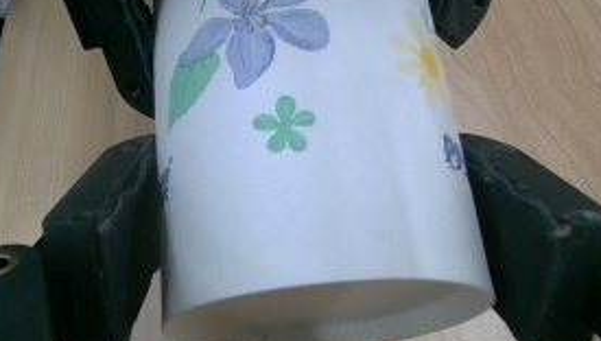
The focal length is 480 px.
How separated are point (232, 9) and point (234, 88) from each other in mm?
14

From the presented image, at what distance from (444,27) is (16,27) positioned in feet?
0.934

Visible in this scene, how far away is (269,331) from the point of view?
8.1cm

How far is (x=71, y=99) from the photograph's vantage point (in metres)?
0.251

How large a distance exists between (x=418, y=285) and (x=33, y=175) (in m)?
0.221

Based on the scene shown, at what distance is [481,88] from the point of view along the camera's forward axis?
22.4 centimetres

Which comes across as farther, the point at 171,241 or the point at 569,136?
the point at 569,136

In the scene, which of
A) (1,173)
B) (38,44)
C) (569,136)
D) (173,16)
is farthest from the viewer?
(38,44)

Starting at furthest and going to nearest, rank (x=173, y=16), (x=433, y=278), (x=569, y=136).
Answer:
1. (x=569, y=136)
2. (x=173, y=16)
3. (x=433, y=278)

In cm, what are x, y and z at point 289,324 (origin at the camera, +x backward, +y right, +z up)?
(-7.9, -0.2, -2.5)

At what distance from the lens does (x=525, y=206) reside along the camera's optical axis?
0.235ft

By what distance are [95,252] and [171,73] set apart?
3.1 cm

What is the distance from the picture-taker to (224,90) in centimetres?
6.9

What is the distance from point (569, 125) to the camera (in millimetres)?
209

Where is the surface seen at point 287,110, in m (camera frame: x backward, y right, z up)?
(-0.066, -0.002, 0.008)

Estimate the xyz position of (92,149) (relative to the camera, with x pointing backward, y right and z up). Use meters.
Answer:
(-0.232, -0.105, 0.010)

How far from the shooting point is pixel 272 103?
0.066 meters

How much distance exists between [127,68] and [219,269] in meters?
0.055

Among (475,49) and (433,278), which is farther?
(475,49)

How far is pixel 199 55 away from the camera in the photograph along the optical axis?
0.239 ft

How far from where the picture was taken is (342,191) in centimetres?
6.3

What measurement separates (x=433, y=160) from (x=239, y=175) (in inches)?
1.13
